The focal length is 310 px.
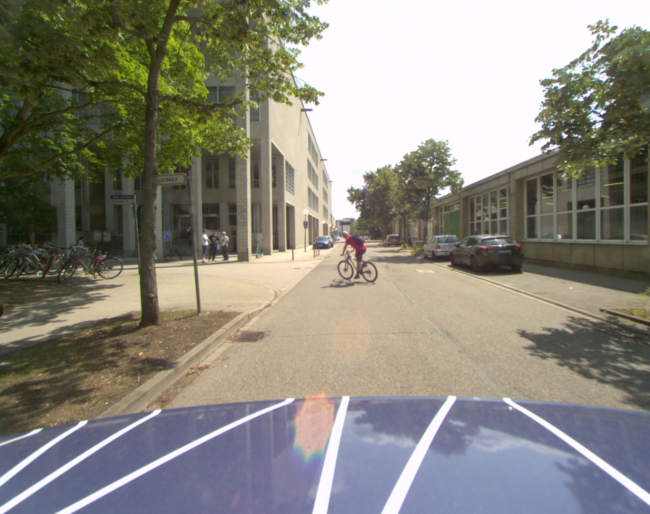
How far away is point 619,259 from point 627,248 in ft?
1.42

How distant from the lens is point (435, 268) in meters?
15.6

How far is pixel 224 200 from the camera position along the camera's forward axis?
29916 mm

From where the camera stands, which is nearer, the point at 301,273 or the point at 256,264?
the point at 301,273

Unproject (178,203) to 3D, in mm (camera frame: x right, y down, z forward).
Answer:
(-13632, -5125, 30355)

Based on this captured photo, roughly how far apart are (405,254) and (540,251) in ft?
42.4

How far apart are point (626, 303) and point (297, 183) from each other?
3226cm

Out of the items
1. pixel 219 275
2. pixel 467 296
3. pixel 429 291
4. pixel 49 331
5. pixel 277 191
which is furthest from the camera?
pixel 277 191

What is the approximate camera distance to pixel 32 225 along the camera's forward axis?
2416 centimetres

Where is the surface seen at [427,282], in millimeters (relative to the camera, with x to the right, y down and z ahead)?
(3645, 884, 10869)

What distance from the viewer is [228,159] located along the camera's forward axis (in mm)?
6624

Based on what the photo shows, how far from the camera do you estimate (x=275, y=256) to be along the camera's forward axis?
77.3 feet

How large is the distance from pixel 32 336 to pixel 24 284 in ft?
22.3

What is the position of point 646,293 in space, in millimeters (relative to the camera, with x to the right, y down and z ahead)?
(8408, 949, 7663)

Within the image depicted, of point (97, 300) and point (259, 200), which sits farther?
point (259, 200)

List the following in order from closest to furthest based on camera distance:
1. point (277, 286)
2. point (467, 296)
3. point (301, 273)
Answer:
1. point (467, 296)
2. point (277, 286)
3. point (301, 273)

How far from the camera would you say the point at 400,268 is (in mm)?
16010

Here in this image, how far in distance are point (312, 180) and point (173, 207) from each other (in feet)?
80.5

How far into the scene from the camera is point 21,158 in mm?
12124

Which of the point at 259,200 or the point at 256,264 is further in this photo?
the point at 259,200

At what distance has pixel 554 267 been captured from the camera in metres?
13.0

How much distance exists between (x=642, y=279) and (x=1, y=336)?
15.2 m

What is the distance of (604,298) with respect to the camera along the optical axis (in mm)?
7366
